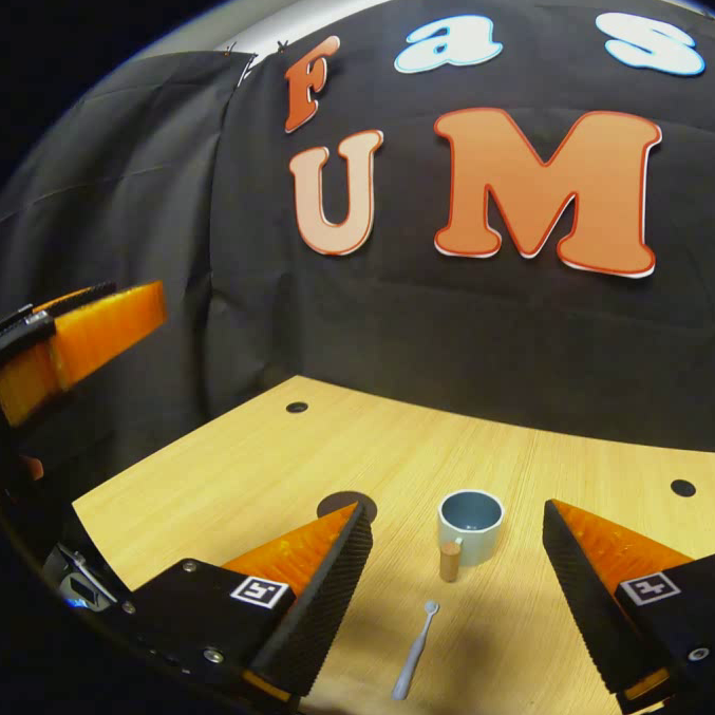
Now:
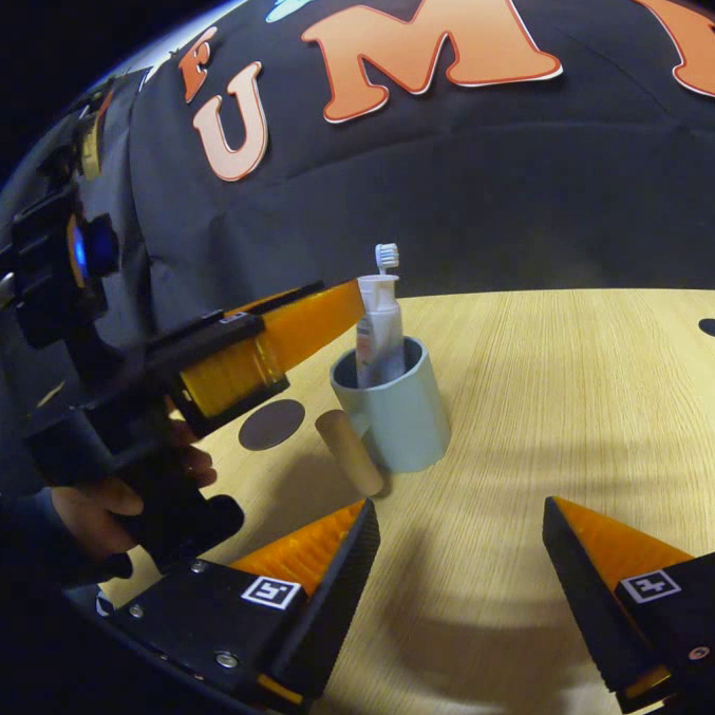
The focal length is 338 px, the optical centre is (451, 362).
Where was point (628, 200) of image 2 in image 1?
[649, 385]
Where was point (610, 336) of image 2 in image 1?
[604, 485]
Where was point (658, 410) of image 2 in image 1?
hidden
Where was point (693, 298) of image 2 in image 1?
[674, 459]
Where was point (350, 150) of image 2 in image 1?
[447, 283]
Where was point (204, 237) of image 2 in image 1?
[271, 291]
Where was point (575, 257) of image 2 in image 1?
[595, 416]
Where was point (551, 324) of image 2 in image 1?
[565, 468]
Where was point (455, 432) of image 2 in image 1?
[497, 542]
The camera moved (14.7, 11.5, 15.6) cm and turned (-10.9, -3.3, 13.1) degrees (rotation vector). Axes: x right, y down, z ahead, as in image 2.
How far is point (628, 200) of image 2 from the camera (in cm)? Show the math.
Same point in image 1: (649, 385)
Lens distortion: too large to triangulate
Depth by eye ≈ 37.6 cm
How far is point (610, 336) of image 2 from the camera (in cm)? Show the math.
Same point in image 1: (604, 485)
Lens distortion: too large to triangulate
Depth by eye ≈ 39.4 cm
